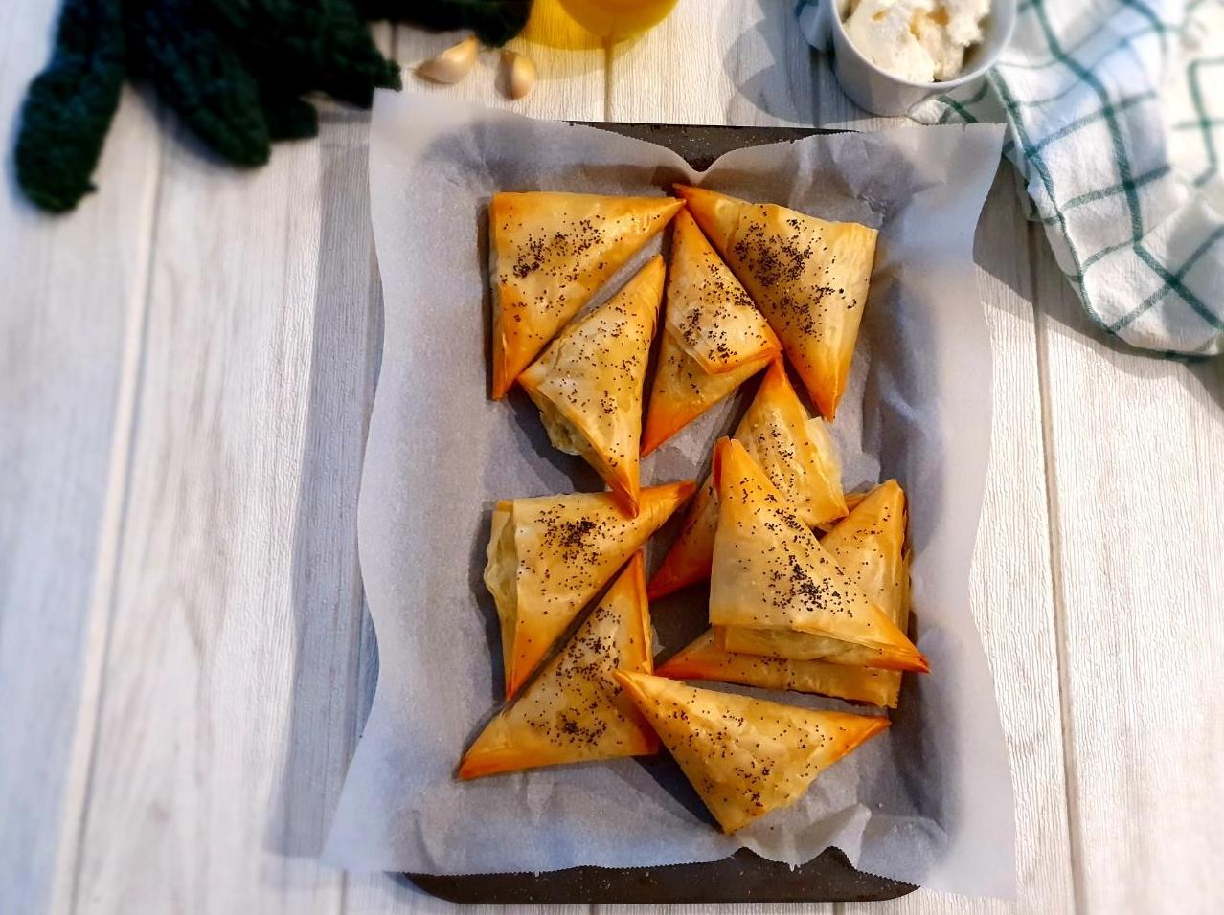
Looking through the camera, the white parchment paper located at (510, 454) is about 25.7 in away.
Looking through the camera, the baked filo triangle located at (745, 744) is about 24.1 in away.
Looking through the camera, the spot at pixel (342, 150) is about 26.6 in away.
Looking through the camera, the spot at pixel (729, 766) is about 23.9 in away.
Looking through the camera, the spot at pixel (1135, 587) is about 26.4 in away.
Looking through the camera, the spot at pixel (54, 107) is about 25.4 in away.
